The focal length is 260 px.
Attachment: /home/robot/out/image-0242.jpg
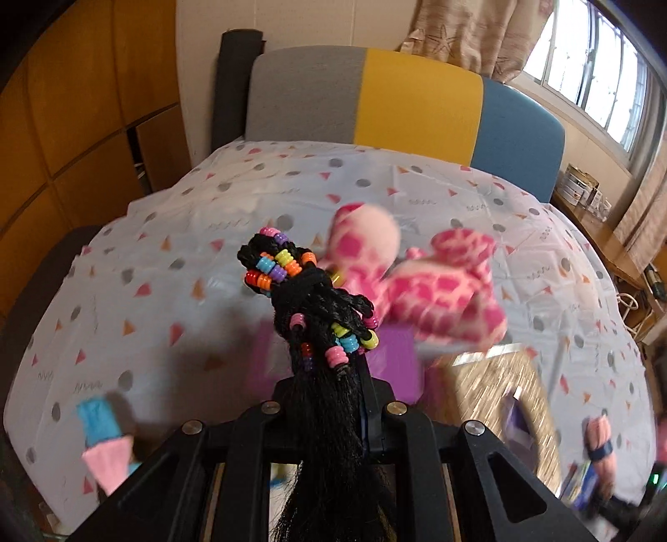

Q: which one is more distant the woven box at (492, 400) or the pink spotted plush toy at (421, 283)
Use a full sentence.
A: Of the woven box at (492, 400) and the pink spotted plush toy at (421, 283), the camera is farther from the pink spotted plush toy.
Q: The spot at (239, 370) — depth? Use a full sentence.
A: In camera coordinates, the spot at (239, 370) has a depth of 26.2 cm.
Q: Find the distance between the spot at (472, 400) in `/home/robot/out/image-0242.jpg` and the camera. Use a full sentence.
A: Seen from the camera, the spot at (472, 400) in `/home/robot/out/image-0242.jpg` lies at a depth of 15.3 cm.
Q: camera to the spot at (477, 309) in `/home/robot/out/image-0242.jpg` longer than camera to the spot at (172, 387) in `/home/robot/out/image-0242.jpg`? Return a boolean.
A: False
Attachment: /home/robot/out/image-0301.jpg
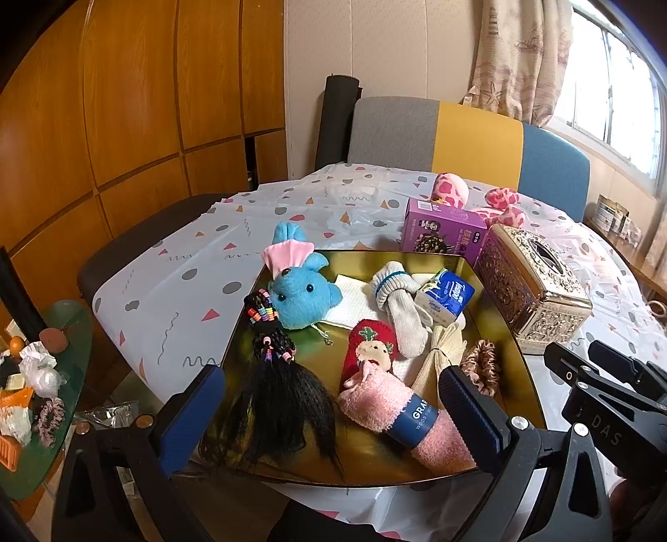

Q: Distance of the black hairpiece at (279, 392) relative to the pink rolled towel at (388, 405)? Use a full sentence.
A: The direct distance between the pink rolled towel at (388, 405) and the black hairpiece at (279, 392) works out to 8.6 cm.
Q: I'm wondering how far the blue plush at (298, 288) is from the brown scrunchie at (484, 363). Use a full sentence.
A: The 3D distance between the brown scrunchie at (484, 363) and the blue plush at (298, 288) comes to 22.1 cm.
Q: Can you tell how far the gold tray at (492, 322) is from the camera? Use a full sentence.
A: The camera is separated from the gold tray at (492, 322) by 26.1 cm.
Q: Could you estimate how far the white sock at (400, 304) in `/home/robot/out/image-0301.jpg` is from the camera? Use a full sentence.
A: The camera sees the white sock at (400, 304) in `/home/robot/out/image-0301.jpg` at a depth of 27.8 cm.
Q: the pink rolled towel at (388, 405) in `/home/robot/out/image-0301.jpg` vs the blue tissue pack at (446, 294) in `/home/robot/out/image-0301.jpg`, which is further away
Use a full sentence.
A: As for the pink rolled towel at (388, 405) in `/home/robot/out/image-0301.jpg` and the blue tissue pack at (446, 294) in `/home/robot/out/image-0301.jpg`, the farther away is the blue tissue pack.
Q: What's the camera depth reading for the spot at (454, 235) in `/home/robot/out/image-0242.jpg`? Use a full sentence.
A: In camera coordinates, the spot at (454, 235) in `/home/robot/out/image-0242.jpg` has a depth of 23.1 cm.
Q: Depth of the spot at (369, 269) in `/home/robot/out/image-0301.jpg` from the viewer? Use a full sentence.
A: Relative to the camera, the spot at (369, 269) in `/home/robot/out/image-0301.jpg` sits at a depth of 36.1 cm.
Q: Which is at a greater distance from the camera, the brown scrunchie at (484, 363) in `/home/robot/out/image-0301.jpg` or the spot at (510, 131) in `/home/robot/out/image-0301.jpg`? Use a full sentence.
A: Of the brown scrunchie at (484, 363) in `/home/robot/out/image-0301.jpg` and the spot at (510, 131) in `/home/robot/out/image-0301.jpg`, the more distant from the viewpoint is the spot at (510, 131) in `/home/robot/out/image-0301.jpg`.
